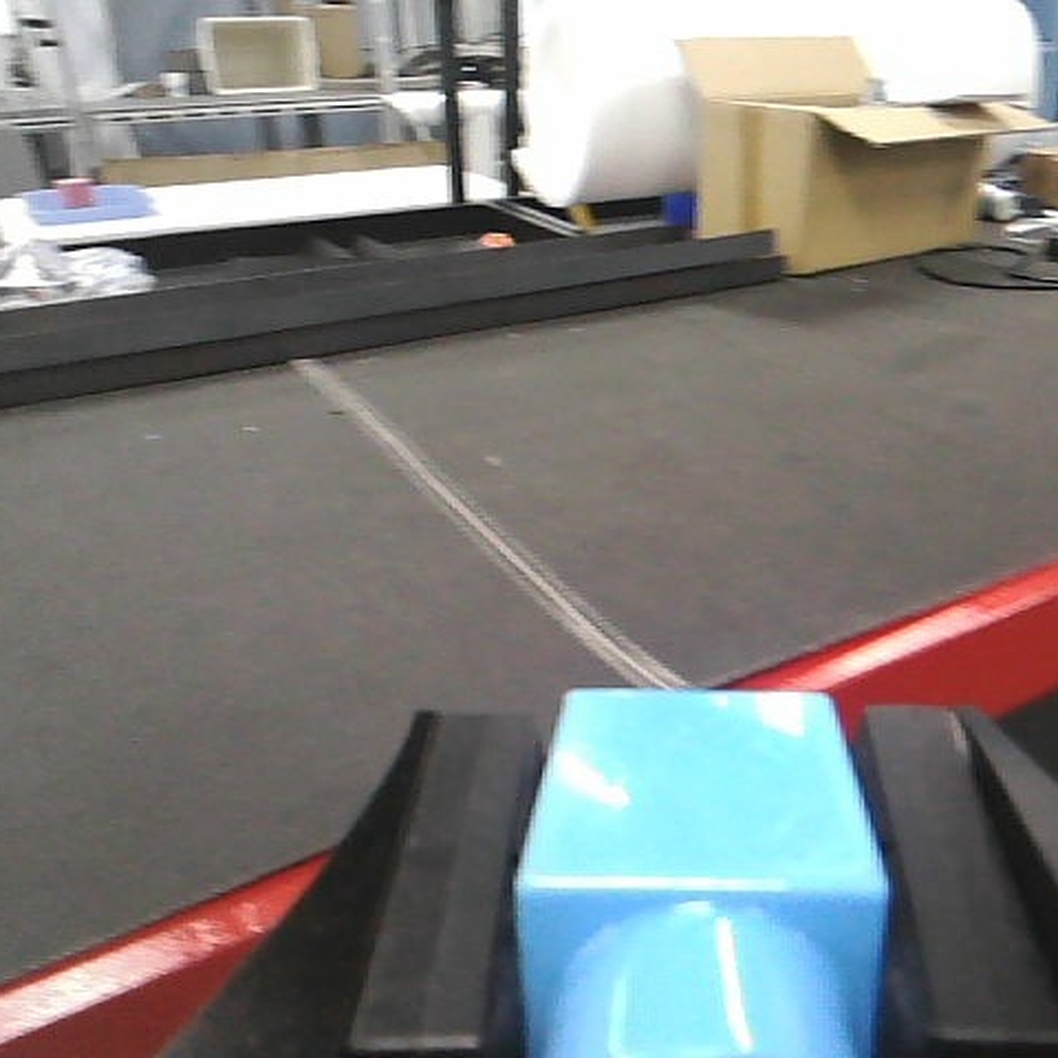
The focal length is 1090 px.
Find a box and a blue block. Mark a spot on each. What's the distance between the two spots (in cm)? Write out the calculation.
Box: at (851, 181), depth ≈ 160.9 cm
Blue block: at (704, 882), depth ≈ 8.7 cm
Offset in the image plane ≈ 54.0 cm
Depth offset = 160.9 − 8.7 = 152.2 cm
Total distance = √(offset in the image plane² + depth offset²) = √(54.0² + 152.2²) = 161.5 cm
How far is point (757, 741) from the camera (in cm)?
10.6
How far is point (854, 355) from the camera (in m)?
1.326
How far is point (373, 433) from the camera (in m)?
1.121
